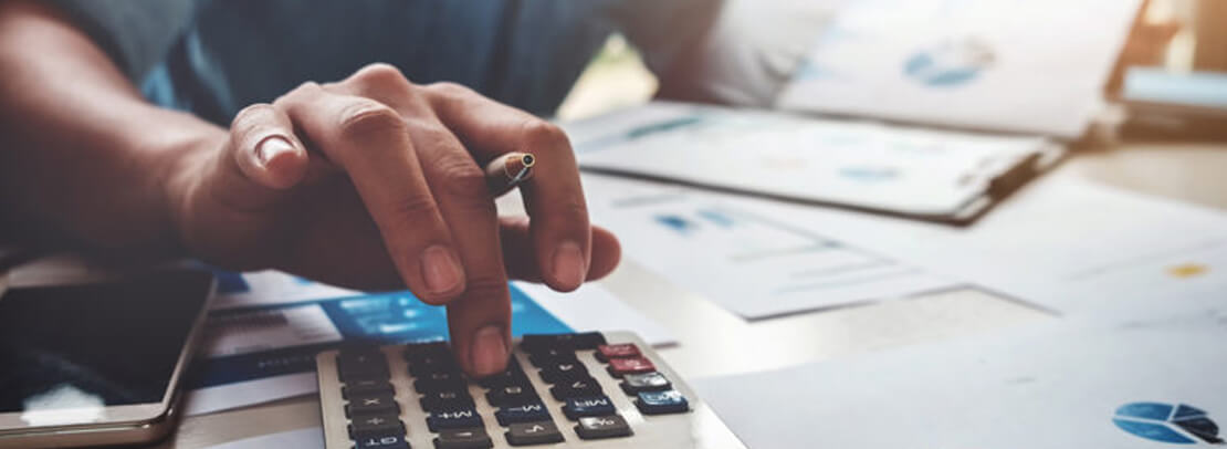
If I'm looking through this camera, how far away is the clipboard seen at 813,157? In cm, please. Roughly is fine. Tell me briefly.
About 75 centimetres.
